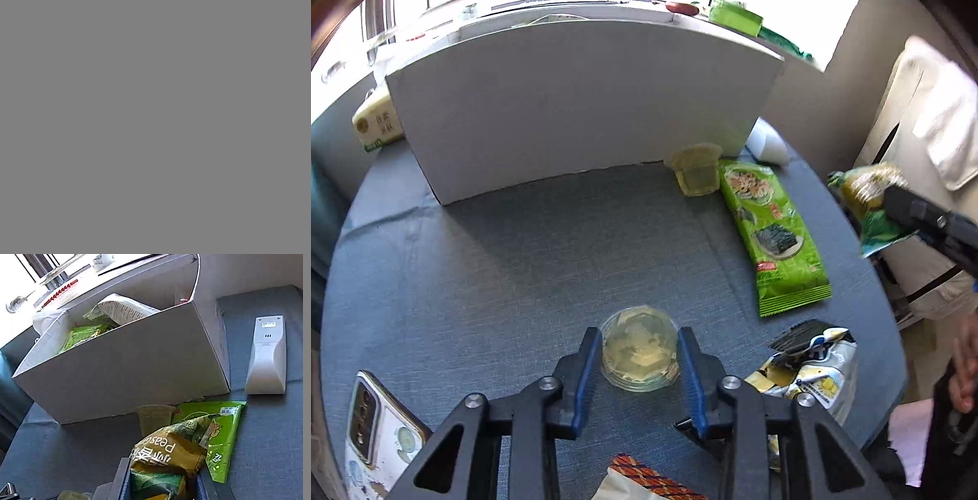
Q1. I'd like to know the distance between the white cardboard box @ [126, 369] and the crinkled green-yellow pea snack bag @ [165, 465]. No need to be exact.
A1. 17 cm

Q2. Report the depth value at the white cardboard box @ [126, 369]. No need to be exact.
A2. 26 cm

Q3. Using depth, how far is pixel [92, 344] from pixel [21, 284]? No need to be exact.
A3. 93 cm

Q4. How far off is pixel [246, 396] from pixel [202, 495]? No need to be exact.
A4. 19 cm

Q5. So how much further back is pixel [145, 426] than the crinkled green-yellow pea snack bag @ [165, 465], then? No need to be exact.
A5. 16 cm

Q6. Which lies at the greater depth: pixel [246, 396] or pixel [21, 284]?
A6. pixel [21, 284]

